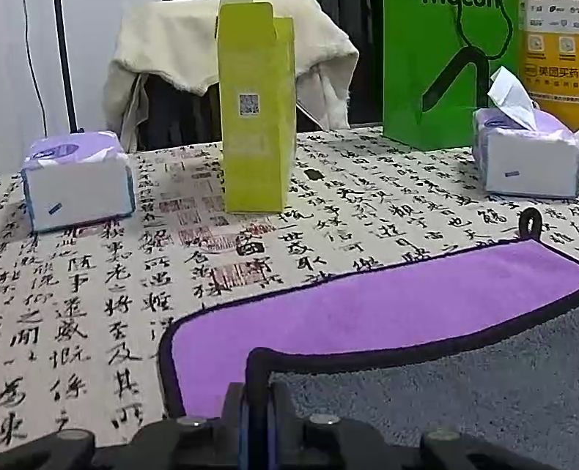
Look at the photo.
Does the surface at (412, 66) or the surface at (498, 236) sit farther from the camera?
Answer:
surface at (412, 66)
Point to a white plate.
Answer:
No white plate visible.
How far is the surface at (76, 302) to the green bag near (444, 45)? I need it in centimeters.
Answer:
53.4
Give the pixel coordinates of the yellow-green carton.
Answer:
(256, 111)
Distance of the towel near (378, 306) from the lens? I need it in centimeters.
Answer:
31.6
